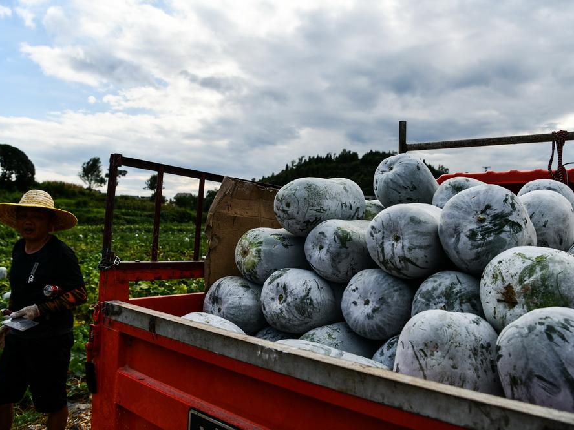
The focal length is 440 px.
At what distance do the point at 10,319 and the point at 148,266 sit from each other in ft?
3.53

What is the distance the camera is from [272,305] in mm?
2403

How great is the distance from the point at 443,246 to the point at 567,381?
2.97ft

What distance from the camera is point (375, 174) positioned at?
9.85 feet

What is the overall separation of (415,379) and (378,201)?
216 centimetres

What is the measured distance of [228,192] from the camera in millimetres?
3147

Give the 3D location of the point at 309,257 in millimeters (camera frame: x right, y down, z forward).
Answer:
(128, 247, 2517)

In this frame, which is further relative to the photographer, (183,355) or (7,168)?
(7,168)

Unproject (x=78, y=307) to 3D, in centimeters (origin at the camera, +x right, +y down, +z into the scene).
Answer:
(-308, 137, 657)

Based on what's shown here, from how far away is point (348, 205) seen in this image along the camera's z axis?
9.20 feet

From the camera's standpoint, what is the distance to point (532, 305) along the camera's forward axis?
1522 millimetres

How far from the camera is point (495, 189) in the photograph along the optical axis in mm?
1934

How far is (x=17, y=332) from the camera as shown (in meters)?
3.06

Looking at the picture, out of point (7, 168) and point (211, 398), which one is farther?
point (7, 168)

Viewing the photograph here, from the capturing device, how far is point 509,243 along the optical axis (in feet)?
6.00

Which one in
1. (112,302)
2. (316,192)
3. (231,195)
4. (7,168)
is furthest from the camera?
(7,168)

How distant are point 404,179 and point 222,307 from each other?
53.5 inches

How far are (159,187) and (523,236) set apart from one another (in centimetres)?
209

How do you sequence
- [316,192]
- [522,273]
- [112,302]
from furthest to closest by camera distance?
1. [316,192]
2. [112,302]
3. [522,273]

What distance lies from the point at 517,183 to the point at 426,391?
128 inches

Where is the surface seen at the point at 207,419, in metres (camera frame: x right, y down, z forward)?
(-0.29, 0.74, 1.60)

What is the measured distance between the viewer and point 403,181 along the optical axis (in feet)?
8.93

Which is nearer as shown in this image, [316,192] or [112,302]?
[112,302]
